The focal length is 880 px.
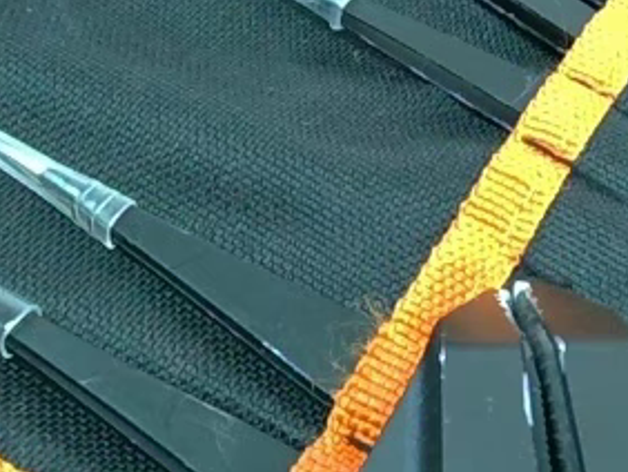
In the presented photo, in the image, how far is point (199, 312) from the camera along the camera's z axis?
0.355 ft

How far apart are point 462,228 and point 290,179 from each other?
23 millimetres

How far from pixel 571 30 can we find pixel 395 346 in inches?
2.23

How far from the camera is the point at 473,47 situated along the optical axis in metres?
0.128

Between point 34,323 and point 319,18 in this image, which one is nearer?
point 34,323

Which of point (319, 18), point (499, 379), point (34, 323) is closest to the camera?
point (499, 379)

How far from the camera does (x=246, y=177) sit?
0.118 metres

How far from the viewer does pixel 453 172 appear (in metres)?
0.119

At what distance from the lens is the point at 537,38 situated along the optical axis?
0.432ft

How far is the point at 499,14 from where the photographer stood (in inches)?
5.28

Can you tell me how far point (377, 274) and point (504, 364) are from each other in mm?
38

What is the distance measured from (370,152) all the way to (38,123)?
0.142 feet

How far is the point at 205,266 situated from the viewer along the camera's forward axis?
110 mm

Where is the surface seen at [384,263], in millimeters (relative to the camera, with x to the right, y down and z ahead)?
(9, 4, 112)

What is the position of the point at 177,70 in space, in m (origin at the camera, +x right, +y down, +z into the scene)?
(-0.019, -0.023, 0.129)

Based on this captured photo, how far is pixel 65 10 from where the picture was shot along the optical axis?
0.441 ft

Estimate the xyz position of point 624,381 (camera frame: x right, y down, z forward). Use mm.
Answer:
(25, 12, 70)

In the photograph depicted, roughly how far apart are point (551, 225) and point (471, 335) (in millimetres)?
35

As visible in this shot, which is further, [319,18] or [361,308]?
[319,18]

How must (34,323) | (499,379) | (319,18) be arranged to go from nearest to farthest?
(499,379), (34,323), (319,18)

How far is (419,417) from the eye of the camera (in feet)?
0.247
